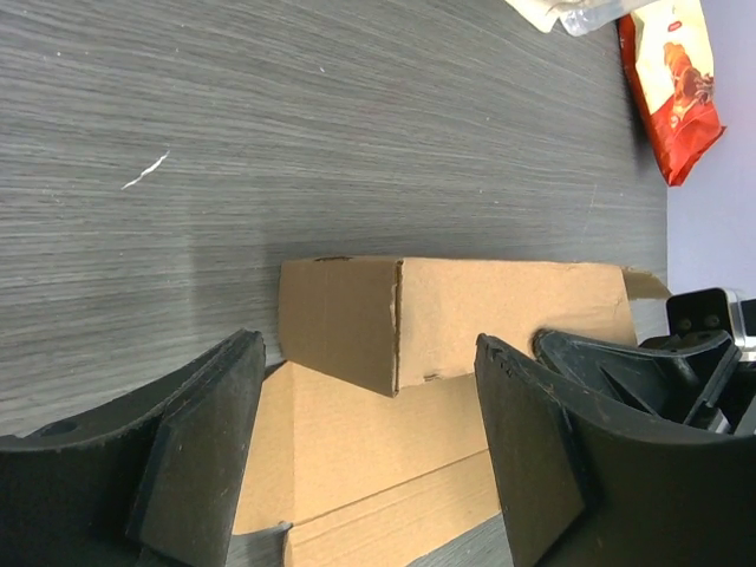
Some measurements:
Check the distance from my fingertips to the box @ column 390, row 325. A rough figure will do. About 1 inch
